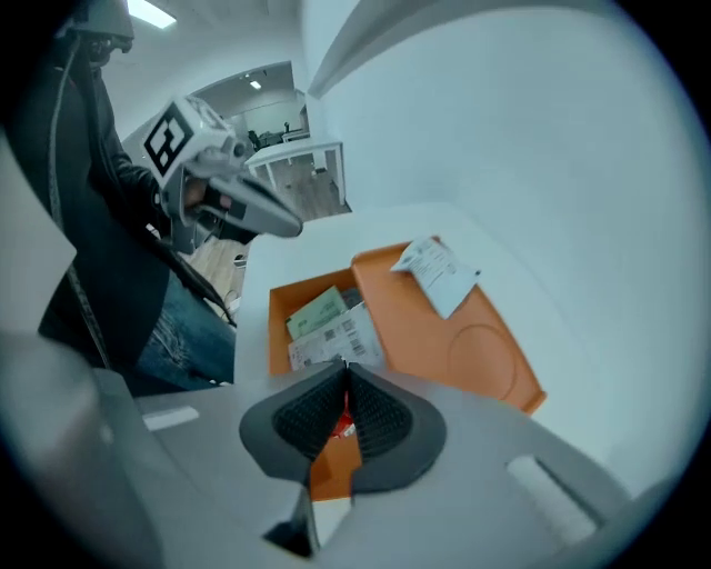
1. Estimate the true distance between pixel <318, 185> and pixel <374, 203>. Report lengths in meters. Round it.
About 1.91 meters
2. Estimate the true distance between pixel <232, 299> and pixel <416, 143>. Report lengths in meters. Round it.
About 1.64 meters
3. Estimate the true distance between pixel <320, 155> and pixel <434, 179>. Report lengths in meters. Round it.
About 3.19 meters
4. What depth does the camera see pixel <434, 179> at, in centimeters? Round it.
About 51 centimeters
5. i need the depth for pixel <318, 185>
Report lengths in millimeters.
About 2541 millimeters
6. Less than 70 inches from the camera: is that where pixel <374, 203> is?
Yes
